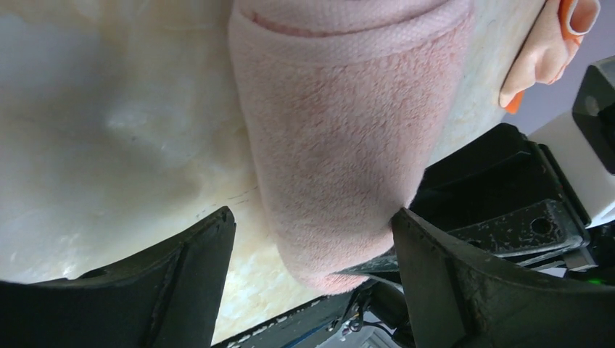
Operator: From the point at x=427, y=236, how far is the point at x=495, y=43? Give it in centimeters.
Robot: 37.2 centimeters
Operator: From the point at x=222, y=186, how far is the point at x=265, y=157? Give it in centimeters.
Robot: 4.9 centimeters
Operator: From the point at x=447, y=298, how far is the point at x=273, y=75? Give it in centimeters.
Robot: 8.3 centimeters
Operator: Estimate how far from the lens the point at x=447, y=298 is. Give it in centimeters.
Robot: 8.9 centimeters
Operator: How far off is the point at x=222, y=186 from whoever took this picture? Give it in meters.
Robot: 0.163 meters
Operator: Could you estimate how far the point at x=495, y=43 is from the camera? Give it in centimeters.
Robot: 37.6 centimeters
